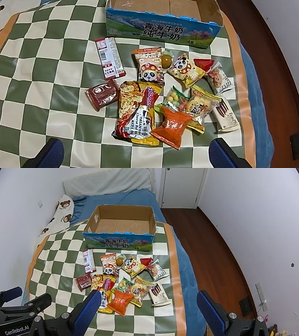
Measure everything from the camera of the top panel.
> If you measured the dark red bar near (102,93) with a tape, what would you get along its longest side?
3 in
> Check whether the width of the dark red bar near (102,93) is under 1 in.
nope
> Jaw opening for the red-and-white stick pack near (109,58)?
2 in
